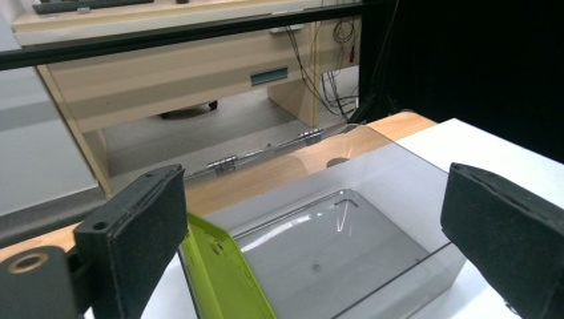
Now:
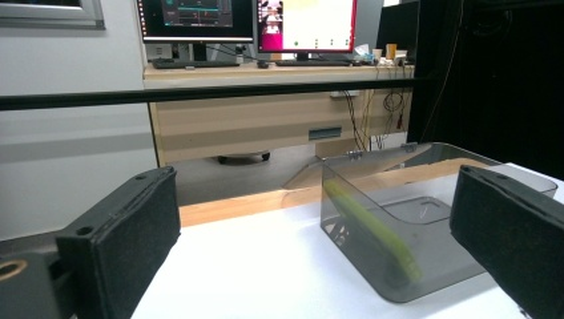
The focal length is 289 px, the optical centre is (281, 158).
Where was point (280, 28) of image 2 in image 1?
out of view
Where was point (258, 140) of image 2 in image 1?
[193, 93]
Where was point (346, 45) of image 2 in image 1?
out of view
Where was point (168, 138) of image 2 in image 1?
[77, 105]
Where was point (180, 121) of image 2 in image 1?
[86, 82]
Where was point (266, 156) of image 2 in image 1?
[214, 104]
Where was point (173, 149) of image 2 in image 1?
[87, 116]
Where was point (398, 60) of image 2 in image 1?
out of view
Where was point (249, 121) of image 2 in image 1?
[176, 73]
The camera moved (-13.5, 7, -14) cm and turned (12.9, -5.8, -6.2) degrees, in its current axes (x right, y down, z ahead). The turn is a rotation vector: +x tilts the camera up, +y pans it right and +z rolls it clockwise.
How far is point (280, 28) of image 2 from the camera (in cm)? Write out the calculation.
In image 1: out of view, so can't triangulate
Estimated depth: about 169.3 cm
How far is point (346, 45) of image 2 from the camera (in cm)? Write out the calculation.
In image 1: out of view, so can't triangulate
Estimated depth: about 178.9 cm
